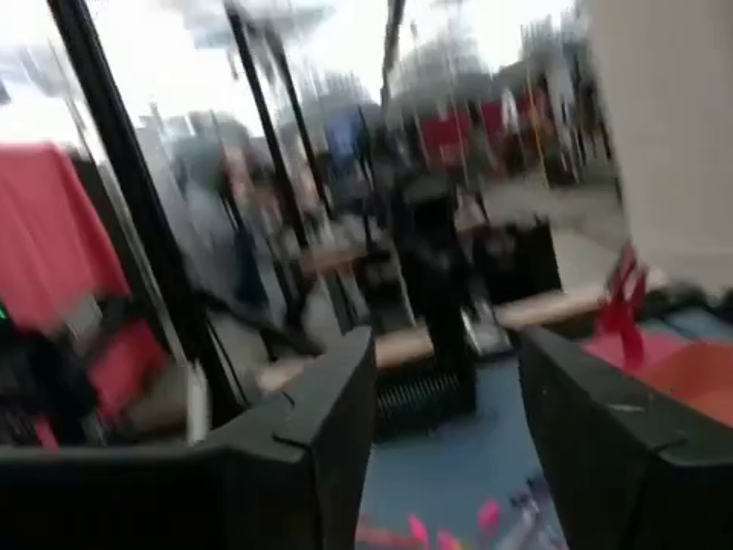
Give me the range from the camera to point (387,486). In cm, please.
51.0 cm
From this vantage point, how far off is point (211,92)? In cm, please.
239.8 cm
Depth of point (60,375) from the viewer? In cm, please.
74.9 cm
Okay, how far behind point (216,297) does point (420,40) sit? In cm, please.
234.6 cm
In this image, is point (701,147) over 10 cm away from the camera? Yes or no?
yes
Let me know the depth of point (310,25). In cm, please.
265.4 cm
